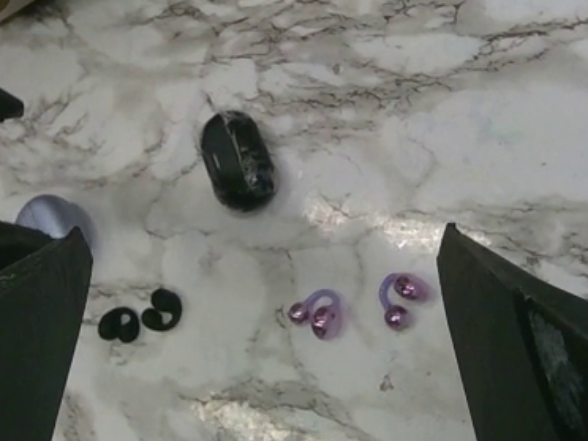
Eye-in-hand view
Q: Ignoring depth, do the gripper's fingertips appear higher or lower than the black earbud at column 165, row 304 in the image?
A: Higher
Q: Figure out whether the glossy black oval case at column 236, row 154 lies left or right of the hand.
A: Left
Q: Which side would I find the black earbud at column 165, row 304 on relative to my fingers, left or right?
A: Left
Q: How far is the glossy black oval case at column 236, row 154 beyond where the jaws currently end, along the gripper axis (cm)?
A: Around 15.9 centimetres
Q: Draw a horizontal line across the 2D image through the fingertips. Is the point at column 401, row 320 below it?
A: Yes
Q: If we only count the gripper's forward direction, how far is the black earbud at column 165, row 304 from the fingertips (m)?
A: Around 0.098 metres
